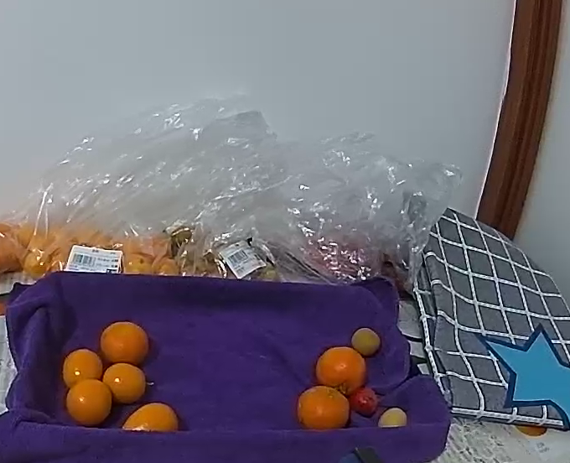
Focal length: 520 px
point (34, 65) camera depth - 51.8 cm
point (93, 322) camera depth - 44.8 cm
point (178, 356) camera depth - 43.5 cm
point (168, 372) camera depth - 41.1 cm
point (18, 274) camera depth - 50.4 cm
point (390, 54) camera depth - 69.3 cm
